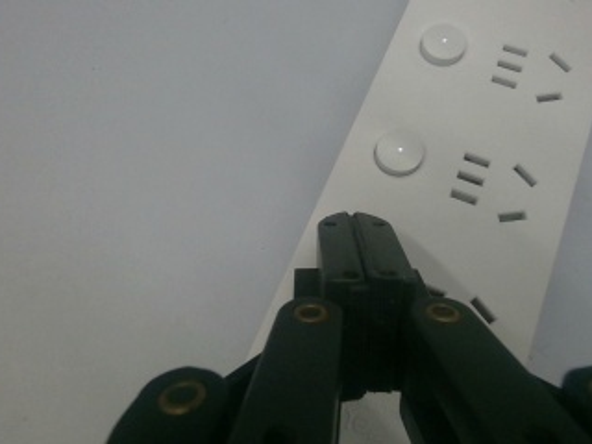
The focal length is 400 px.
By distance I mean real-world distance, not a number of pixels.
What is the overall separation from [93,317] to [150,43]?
0.121 metres

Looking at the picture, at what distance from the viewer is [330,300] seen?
7.2cm

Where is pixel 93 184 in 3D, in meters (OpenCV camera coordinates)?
(-0.081, -0.015, 0.162)

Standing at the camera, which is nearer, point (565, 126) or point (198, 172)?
point (565, 126)

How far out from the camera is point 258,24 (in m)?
0.180

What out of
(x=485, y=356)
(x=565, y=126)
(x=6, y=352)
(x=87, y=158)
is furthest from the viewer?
(x=87, y=158)

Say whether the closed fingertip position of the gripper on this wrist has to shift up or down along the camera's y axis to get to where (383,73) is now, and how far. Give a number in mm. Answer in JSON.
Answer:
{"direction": "up", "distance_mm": 55}

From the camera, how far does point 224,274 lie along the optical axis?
146mm

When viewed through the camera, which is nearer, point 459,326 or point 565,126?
point 459,326

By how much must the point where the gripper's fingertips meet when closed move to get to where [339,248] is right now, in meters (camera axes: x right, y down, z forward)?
(-0.003, -0.001, -0.030)

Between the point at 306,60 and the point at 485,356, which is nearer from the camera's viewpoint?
the point at 485,356

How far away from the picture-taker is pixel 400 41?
13.4cm

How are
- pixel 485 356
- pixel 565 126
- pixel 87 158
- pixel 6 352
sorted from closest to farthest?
1. pixel 485 356
2. pixel 565 126
3. pixel 6 352
4. pixel 87 158

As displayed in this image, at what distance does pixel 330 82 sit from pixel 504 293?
0.353 ft

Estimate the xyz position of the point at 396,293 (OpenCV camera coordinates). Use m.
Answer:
(0.018, 0.013, 0.071)

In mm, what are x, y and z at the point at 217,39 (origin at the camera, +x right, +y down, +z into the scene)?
(-35, -81, 180)

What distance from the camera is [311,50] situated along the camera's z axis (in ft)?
0.570

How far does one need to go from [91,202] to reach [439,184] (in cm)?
12.9

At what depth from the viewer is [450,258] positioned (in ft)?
0.361

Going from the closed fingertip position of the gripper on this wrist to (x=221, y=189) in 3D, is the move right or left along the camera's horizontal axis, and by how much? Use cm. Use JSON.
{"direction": "left", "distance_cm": 4.1}

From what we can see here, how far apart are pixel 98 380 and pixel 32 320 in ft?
0.112

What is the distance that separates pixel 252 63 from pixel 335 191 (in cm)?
8.6

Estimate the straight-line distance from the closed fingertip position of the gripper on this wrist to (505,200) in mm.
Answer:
50

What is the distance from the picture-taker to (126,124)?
170mm

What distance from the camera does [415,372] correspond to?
66 millimetres

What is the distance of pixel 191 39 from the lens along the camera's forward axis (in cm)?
18.1

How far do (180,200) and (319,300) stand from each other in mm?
100
